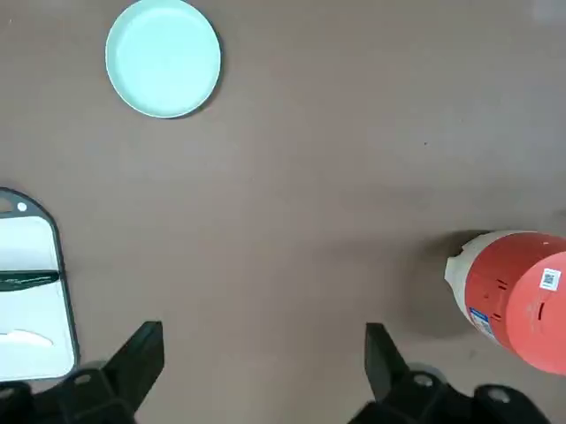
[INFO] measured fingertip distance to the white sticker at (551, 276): 433 mm
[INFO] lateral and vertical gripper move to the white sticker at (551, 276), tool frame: right by 336 mm, down by 57 mm
